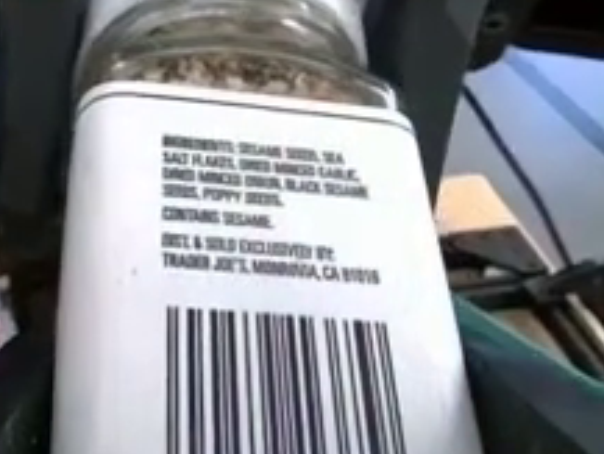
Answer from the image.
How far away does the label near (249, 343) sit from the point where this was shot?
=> 9.0 centimetres
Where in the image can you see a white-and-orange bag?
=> can't see any white-and-orange bag
